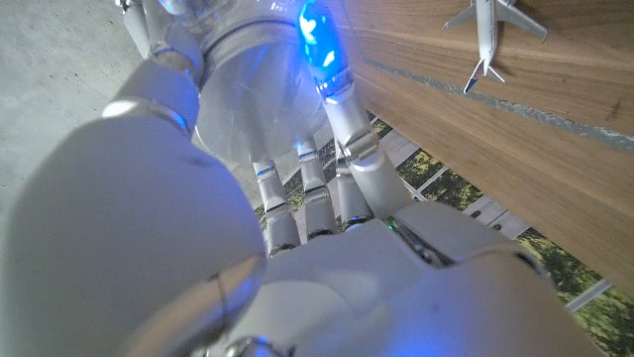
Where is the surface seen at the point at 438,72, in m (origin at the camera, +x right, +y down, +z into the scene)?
(0.230, -0.185, 0.404)

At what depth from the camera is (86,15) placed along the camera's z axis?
2.005 feet

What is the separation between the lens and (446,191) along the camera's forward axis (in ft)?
1.871

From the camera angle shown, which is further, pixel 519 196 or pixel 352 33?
pixel 352 33

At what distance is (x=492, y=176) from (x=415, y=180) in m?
0.206

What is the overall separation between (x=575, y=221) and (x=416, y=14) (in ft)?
1.251

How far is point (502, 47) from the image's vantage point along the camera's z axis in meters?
0.272

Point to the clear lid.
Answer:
(248,94)

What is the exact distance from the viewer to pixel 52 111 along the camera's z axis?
688mm

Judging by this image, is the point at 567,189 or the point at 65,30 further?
the point at 65,30

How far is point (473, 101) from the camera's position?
0.370 meters

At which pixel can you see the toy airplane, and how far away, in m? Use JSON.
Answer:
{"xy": [491, 24], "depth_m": 0.250}

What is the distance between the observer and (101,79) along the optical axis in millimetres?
686

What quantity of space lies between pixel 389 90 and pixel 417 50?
0.699ft

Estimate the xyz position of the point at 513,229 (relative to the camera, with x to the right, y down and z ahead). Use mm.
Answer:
(408, 85, 449)

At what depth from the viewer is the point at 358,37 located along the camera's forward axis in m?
0.607

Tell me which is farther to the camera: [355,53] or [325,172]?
[325,172]

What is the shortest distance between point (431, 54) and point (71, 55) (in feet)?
3.102

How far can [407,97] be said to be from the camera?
0.561 m
